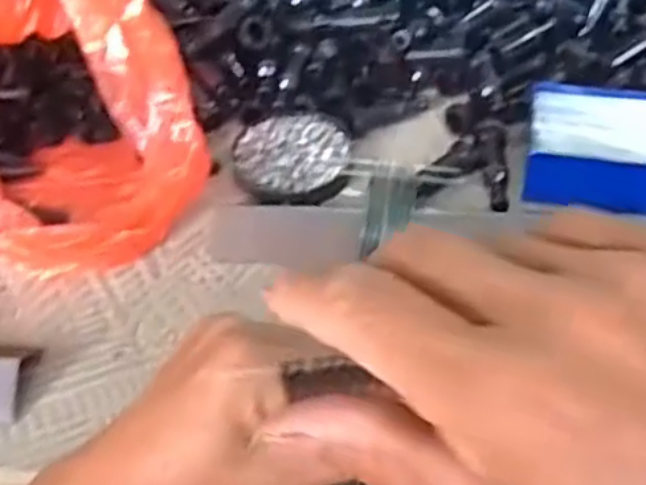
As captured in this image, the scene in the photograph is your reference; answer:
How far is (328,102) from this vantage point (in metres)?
0.647

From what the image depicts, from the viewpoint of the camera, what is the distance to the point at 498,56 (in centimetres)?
65.2

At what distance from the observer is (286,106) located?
635mm

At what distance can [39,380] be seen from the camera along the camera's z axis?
1.671 ft

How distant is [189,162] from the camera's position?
557 mm

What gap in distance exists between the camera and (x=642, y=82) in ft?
2.135

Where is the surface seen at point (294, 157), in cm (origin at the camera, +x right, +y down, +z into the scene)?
(-2.0, -6.2, 61.8)

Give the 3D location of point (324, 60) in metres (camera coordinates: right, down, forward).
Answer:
(0.002, -0.139, 0.647)

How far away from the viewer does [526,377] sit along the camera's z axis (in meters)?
0.160

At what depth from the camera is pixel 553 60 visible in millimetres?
674

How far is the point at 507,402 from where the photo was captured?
15.9 centimetres

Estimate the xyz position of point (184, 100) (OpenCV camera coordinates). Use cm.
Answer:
(-9.4, -9.8, 58.8)

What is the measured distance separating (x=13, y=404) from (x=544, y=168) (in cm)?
35.3
